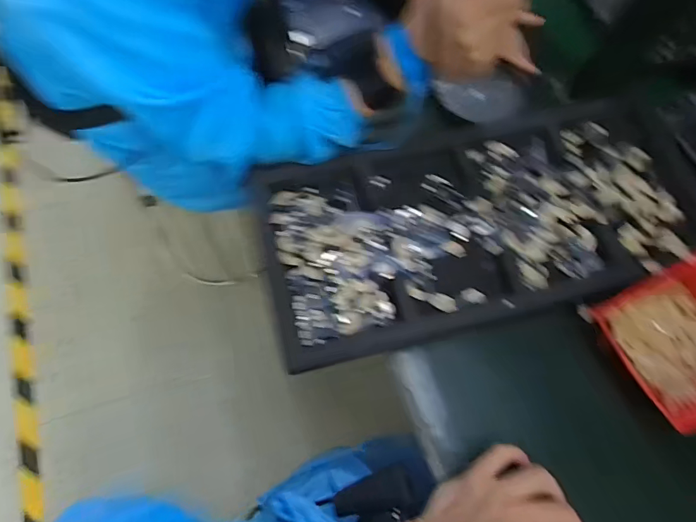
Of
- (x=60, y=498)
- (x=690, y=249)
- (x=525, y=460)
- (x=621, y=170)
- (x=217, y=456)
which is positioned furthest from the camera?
(x=217, y=456)

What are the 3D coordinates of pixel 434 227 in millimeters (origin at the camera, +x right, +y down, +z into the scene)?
(96, -37, 483)

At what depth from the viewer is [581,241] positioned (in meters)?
0.464

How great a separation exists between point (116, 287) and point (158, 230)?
0.184 m

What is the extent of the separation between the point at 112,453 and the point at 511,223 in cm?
108.1

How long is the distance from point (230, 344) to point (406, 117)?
0.928m

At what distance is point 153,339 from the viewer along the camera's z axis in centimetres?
117.6

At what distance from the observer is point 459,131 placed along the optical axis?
19.35 inches

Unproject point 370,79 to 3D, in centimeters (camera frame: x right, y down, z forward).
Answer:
(2.2, -18.2, 43.2)

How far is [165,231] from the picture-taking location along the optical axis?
1220mm

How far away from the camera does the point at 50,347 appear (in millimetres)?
1059

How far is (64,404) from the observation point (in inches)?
41.19

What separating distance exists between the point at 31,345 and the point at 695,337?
1313 millimetres

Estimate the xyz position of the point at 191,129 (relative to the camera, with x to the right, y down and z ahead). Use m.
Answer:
(-0.164, -0.138, 0.458)

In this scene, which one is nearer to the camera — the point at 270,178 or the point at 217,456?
the point at 270,178

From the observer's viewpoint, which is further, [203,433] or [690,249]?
[203,433]

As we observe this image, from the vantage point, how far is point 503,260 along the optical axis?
1.515 ft

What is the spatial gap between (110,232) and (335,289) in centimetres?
93.6

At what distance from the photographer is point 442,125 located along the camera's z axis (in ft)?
1.640

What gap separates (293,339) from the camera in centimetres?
43.5

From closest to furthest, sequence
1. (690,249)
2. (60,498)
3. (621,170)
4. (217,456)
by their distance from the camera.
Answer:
(690,249)
(621,170)
(60,498)
(217,456)

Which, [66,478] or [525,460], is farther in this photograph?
[66,478]

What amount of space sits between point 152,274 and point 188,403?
0.356 metres
